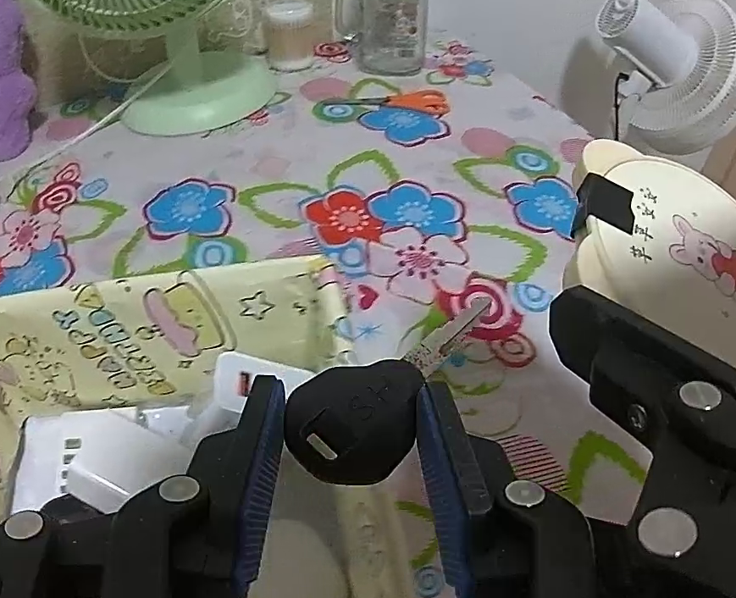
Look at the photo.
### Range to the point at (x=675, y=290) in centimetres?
approx. 11.2 centimetres

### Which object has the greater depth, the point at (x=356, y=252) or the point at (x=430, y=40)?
the point at (x=430, y=40)

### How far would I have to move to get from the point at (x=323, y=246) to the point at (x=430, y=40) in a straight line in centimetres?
approx. 43.1 centimetres

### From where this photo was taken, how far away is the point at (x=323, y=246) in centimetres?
approx. 36.0 centimetres

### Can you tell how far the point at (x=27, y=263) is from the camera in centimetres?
approx. 34.3 centimetres

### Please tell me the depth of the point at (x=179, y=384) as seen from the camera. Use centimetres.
approx. 24.0 centimetres

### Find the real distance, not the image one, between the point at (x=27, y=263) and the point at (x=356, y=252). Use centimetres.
approx. 25.8 centimetres

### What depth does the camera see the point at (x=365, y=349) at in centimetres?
approx. 30.3 centimetres

